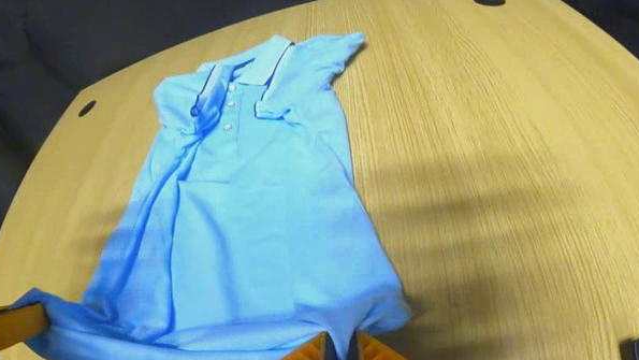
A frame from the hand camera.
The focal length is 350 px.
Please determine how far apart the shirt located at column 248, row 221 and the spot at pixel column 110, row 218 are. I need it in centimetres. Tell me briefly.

Around 20.3 centimetres, point to point.

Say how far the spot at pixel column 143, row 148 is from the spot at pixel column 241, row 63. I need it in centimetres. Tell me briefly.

roughly 19.8 centimetres

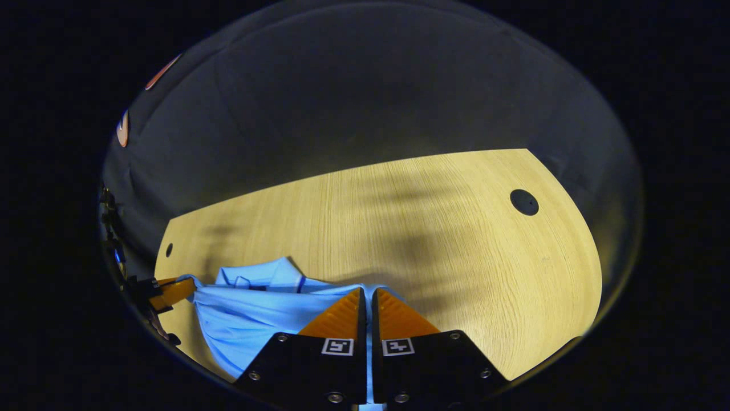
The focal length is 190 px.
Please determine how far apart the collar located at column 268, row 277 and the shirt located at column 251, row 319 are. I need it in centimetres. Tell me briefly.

Around 7.1 centimetres, point to point.

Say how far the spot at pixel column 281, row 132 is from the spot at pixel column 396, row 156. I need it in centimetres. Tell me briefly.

roughly 17.3 centimetres

